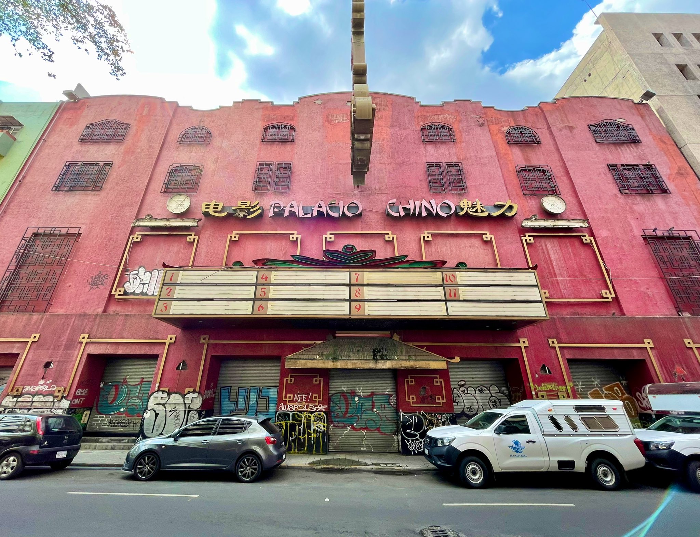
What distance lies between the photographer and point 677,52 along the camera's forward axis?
791 inches

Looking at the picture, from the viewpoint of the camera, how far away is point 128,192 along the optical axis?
15523 millimetres

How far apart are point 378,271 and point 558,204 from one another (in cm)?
997

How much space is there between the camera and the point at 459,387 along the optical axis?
1248 cm

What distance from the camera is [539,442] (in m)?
7.70

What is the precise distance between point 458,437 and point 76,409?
13420 millimetres

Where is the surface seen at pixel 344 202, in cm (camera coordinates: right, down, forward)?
(-25, -315, 1516)

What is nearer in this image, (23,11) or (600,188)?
(23,11)

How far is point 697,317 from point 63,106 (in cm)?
3281

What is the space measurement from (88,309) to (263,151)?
1081 cm

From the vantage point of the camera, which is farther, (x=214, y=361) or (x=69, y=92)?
(x=69, y=92)

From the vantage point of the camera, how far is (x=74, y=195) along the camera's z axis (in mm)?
15484

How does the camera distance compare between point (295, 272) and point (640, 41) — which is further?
point (640, 41)

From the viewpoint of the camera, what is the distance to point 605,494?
23.3ft

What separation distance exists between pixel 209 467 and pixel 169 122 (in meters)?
17.7

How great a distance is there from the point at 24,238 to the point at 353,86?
628 inches

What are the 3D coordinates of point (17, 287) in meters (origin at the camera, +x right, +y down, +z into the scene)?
(-14.10, 0.79, 13.51)

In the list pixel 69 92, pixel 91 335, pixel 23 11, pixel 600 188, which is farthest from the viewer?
pixel 69 92

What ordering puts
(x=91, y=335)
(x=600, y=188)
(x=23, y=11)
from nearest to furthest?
(x=23, y=11), (x=91, y=335), (x=600, y=188)

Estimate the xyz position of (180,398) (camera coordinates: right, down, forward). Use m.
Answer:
(-6.26, 4.82, 11.80)

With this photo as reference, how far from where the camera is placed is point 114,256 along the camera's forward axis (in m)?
14.1

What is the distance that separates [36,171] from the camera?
1606cm

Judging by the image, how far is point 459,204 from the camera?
1507cm
